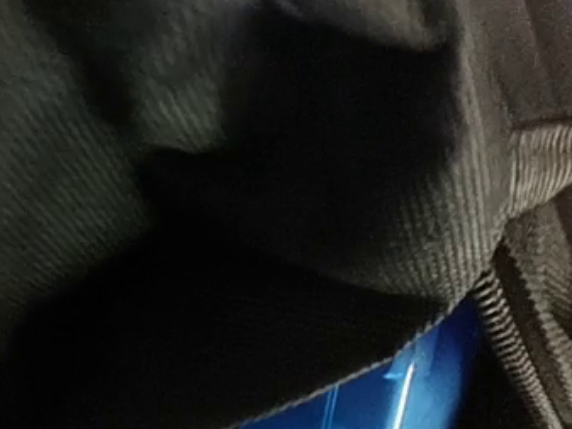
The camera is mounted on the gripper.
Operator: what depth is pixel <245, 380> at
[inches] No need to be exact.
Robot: It's 3 in away.
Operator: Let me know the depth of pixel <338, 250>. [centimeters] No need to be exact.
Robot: Estimated at 8 cm.
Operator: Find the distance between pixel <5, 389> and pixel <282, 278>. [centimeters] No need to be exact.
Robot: Roughly 4 cm in a straight line.
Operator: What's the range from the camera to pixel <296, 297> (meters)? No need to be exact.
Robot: The camera is 0.08 m from pixel <296, 297>.
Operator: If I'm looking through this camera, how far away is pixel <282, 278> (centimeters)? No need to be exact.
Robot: Looks like 8 cm.
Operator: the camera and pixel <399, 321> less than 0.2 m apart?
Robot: Yes.
